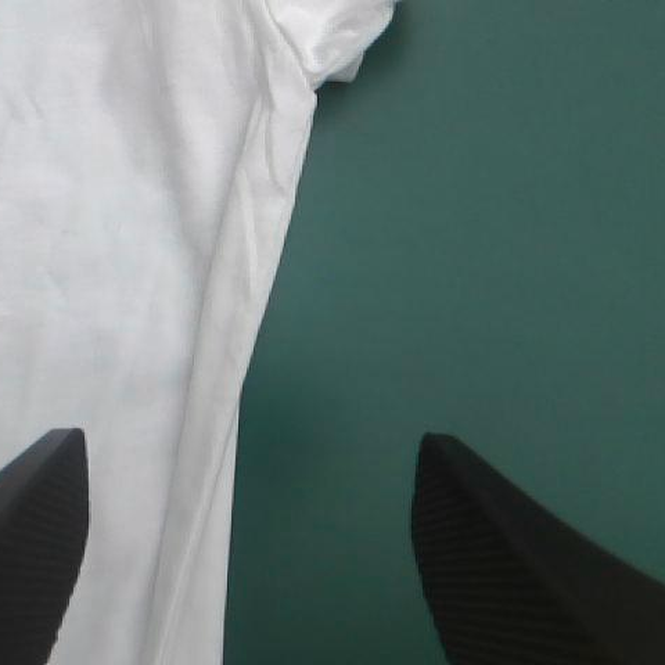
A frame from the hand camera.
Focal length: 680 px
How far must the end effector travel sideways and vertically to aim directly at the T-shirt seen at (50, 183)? The offset is 3.0 inches to the left and 0.8 inches up.
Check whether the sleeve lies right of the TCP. Yes
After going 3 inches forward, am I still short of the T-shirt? Yes
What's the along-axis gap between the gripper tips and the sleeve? Roughly 7.7 inches ahead of the tips.
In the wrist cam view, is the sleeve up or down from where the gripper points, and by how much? Go 3.0 inches up.
